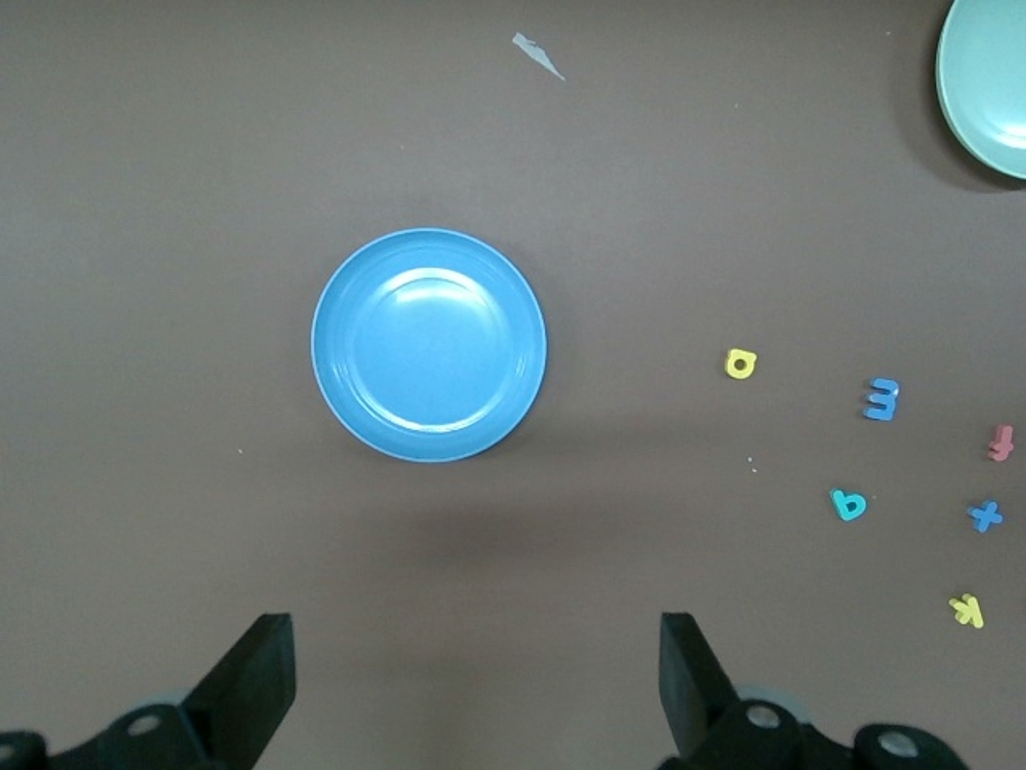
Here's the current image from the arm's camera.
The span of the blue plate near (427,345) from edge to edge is 19.9cm.
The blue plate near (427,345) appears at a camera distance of 53.8cm.
